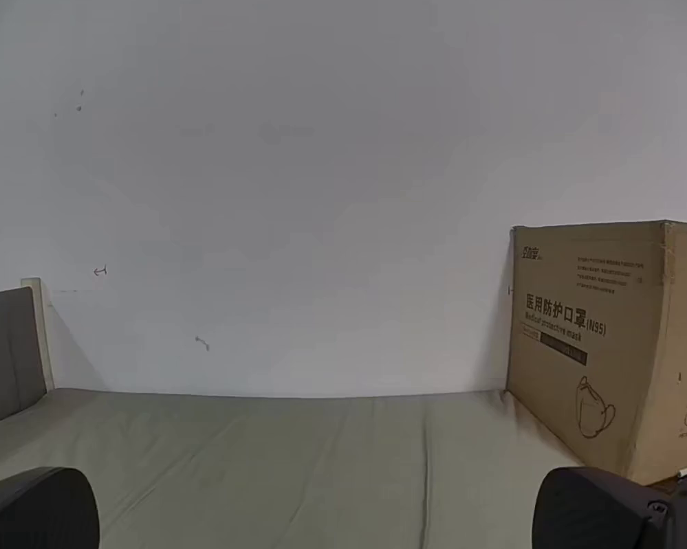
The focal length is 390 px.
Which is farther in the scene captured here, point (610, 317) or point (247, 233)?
point (247, 233)

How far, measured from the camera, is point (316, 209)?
1086 mm

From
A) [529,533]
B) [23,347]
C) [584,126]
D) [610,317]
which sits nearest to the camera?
[529,533]

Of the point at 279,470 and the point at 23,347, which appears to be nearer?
the point at 279,470

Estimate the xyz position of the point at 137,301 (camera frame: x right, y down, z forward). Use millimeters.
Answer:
(-627, 81, 1080)

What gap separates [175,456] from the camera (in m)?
0.728

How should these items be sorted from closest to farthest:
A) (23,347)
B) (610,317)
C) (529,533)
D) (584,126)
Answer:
1. (529,533)
2. (610,317)
3. (23,347)
4. (584,126)

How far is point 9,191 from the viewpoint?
1022mm

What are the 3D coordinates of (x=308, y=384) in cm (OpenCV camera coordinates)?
(-10.2, 32.6, 112.2)

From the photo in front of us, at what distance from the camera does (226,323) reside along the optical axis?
3.603 ft

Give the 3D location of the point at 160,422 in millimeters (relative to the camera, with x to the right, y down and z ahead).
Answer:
(-472, 384, 890)

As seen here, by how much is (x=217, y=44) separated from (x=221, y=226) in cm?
57.9

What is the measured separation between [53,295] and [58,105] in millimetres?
659

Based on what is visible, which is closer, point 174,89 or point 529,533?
point 529,533

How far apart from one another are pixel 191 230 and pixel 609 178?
136.2 centimetres

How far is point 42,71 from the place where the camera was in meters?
0.995

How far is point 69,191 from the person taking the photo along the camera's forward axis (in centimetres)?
104.0

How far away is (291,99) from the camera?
3.466 ft

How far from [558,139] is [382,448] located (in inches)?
41.67

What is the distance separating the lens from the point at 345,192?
42.75 inches

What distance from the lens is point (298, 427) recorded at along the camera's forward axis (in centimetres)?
90.0

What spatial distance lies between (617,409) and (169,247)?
1192 mm

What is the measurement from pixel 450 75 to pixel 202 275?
0.957m
